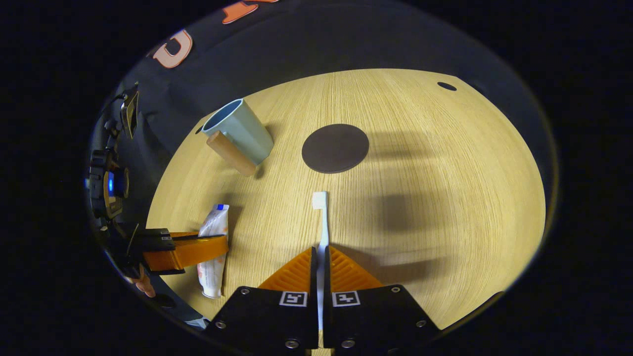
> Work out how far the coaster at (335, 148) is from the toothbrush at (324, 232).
11.8 centimetres
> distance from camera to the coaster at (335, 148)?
19.8 centimetres
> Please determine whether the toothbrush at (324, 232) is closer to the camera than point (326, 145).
yes
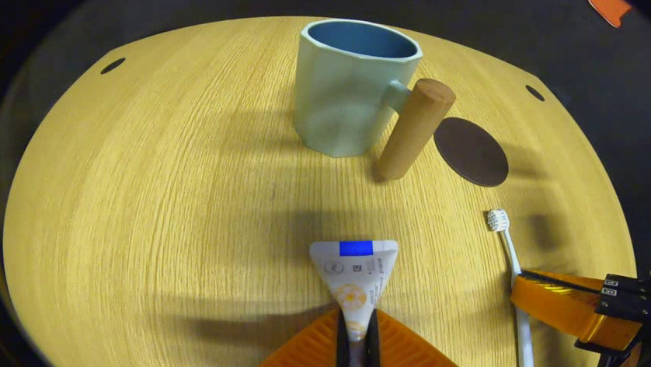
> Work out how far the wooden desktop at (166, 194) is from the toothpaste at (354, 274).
16.1 centimetres
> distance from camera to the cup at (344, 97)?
14.6 centimetres
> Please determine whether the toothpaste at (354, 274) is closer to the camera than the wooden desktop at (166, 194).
yes
